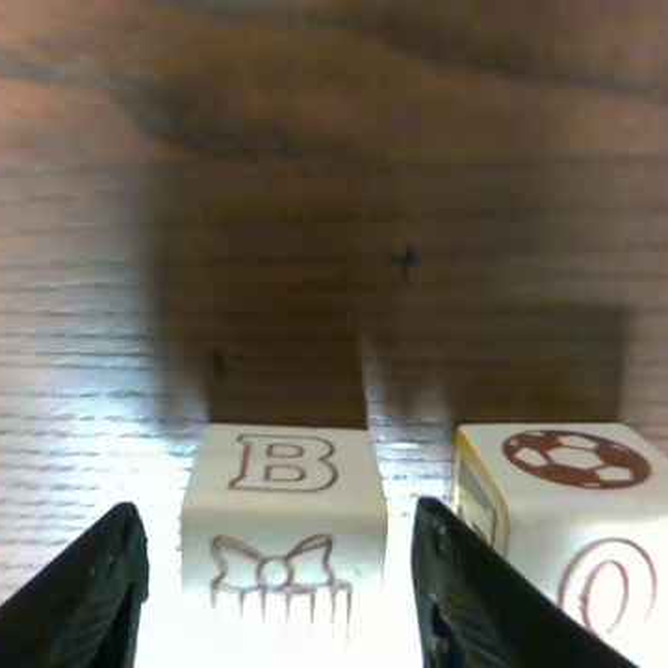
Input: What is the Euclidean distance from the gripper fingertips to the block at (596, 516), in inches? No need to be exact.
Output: It measures 2 inches.
